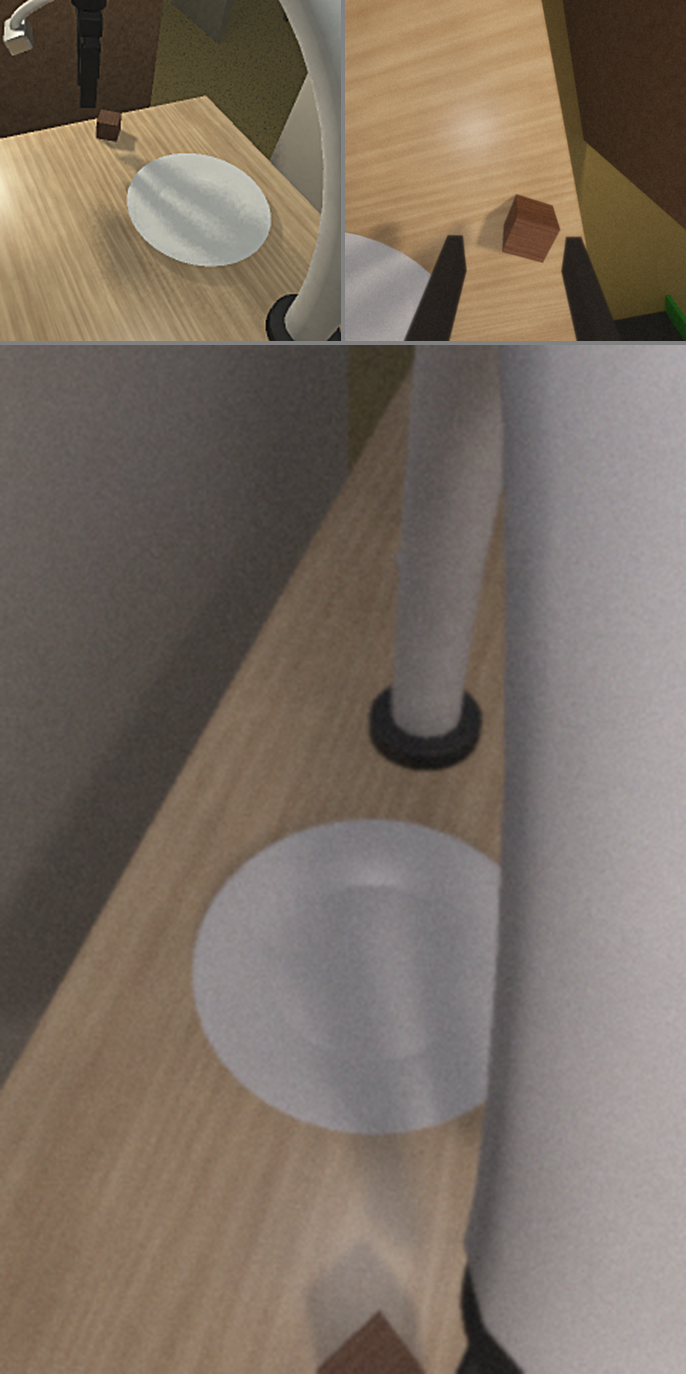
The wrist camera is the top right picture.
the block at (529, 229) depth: 178 mm
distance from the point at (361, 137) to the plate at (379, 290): 175 mm
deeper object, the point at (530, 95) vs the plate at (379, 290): the plate at (379, 290)
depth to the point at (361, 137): 185 mm
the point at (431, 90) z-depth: 172 mm
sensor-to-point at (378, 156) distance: 192 mm
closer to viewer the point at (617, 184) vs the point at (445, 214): the point at (445, 214)
